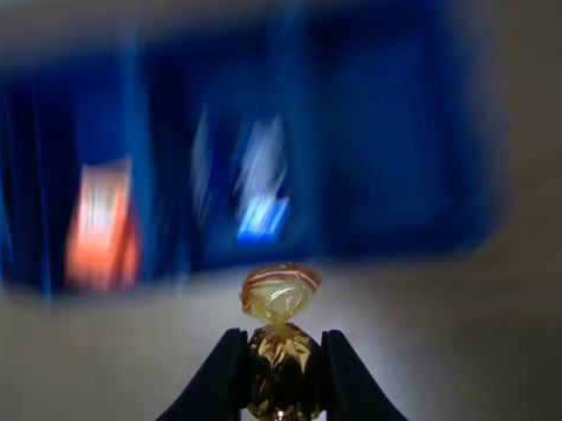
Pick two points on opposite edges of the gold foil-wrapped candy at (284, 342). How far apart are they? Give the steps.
Physical size ≈ 1.4 cm
Endpoints: (249, 342), (314, 342)
Size in the image = 314 - 249 = 65 px
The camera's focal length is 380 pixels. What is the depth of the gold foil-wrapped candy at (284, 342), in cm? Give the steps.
Depth = focal length * physical size / size in the image = 380 * 1.4 / 65 = 8.2 cm
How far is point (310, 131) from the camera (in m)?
0.273
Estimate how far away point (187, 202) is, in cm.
26.2
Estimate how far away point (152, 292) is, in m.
0.296
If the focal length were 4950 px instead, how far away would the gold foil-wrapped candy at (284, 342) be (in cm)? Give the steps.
Depth = focal length * physical size / size in the image = 4950 * 1.4 / 65 = 106.6 cm
